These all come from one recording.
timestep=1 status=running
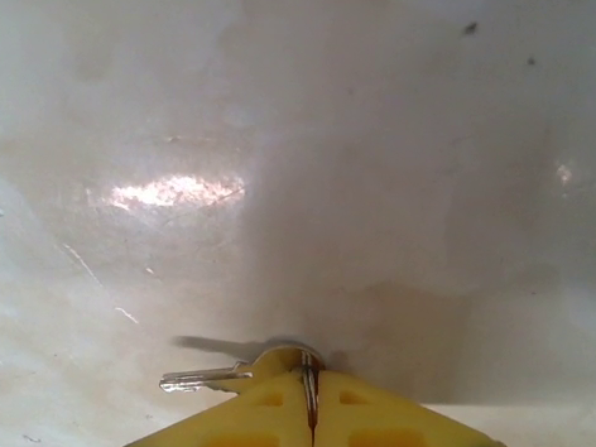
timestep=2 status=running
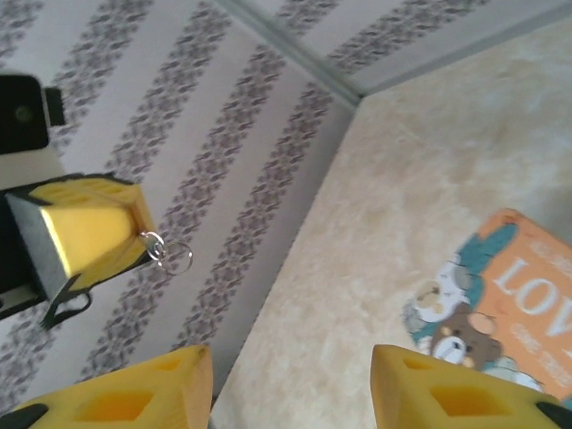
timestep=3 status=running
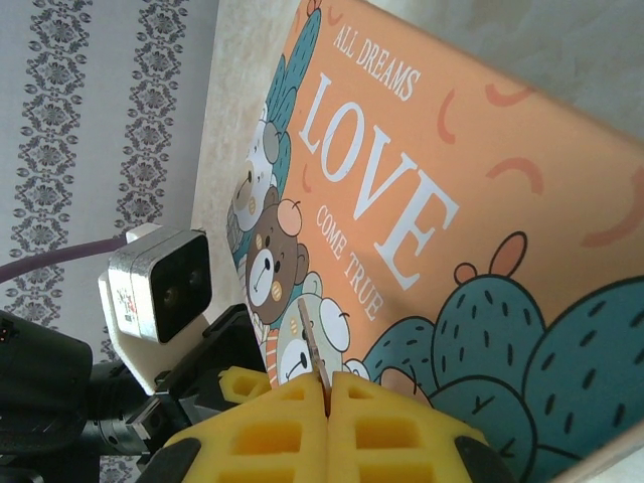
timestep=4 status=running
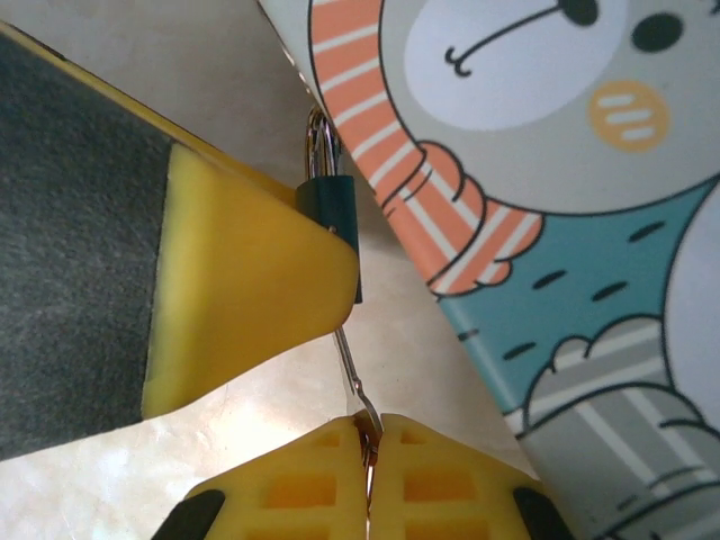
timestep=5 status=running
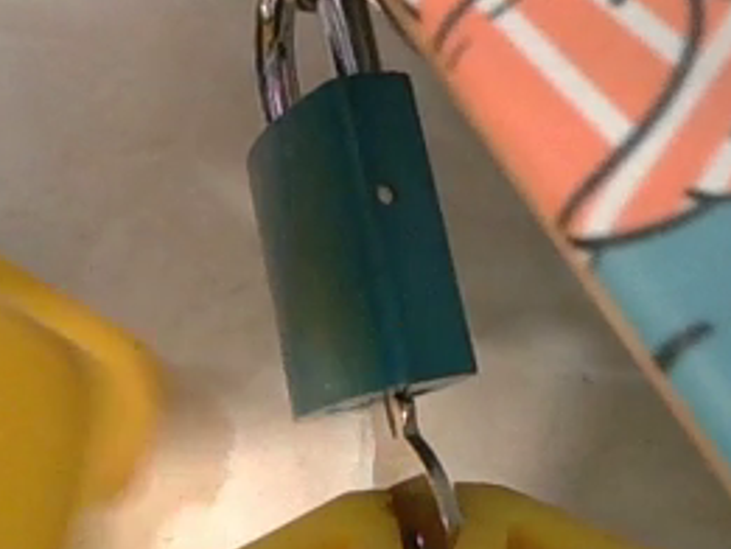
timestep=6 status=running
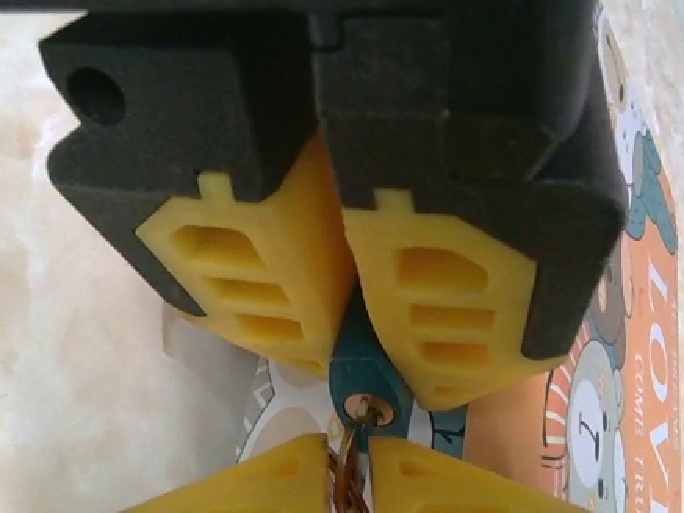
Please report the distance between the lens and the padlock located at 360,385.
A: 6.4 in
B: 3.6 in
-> B
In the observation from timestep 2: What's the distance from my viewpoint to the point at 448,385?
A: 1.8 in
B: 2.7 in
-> B
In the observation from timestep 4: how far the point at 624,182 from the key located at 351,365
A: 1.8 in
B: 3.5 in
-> B
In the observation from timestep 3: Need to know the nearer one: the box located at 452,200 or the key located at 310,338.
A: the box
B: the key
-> A
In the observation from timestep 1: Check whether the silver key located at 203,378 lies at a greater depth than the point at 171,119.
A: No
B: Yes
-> B
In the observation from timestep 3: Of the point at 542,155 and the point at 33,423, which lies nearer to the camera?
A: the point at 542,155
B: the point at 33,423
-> A
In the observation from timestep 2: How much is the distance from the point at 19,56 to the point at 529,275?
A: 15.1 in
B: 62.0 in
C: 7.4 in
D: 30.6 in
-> D
